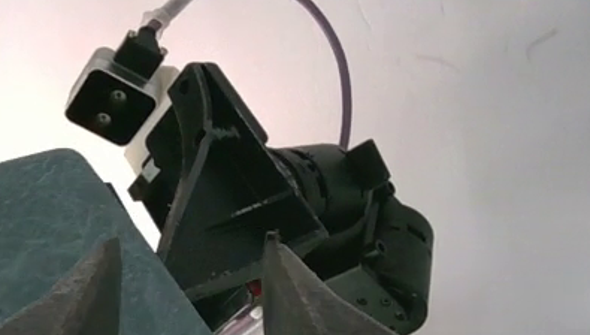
Q: which is nearer, point (575, 27) or point (508, 189)
A: point (575, 27)
Q: Point (433, 57) farther than point (410, 277) by?
A: around 0.297 m
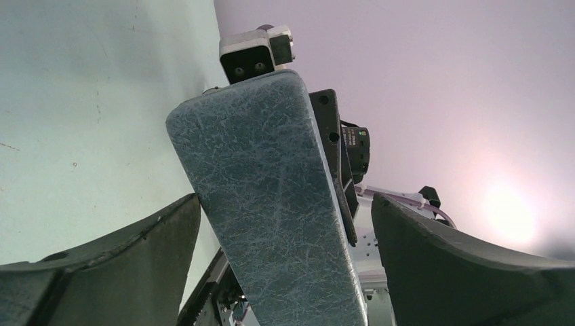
Q: which is nearer, point (415, 75) or point (140, 174)
A: point (140, 174)
Q: Point (301, 89) farther than point (463, 244) by?
A: around 0.039 m
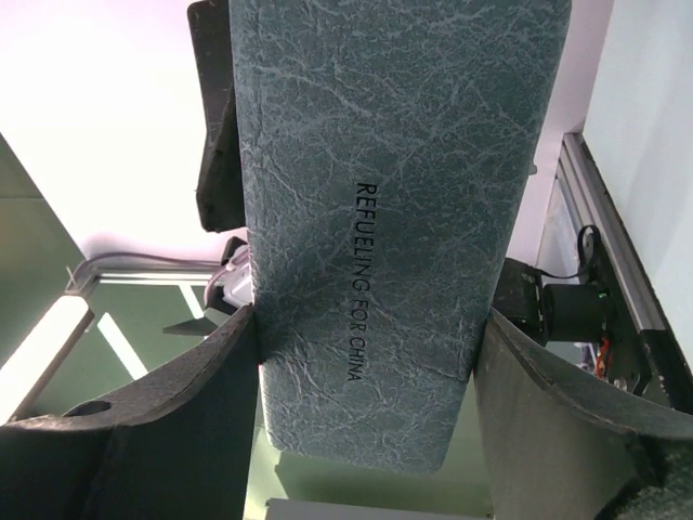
Q: which is nearer, point (538, 207) or point (104, 247)
A: point (538, 207)
Q: Point (576, 34) farther than point (405, 77) by?
A: around 0.485 m
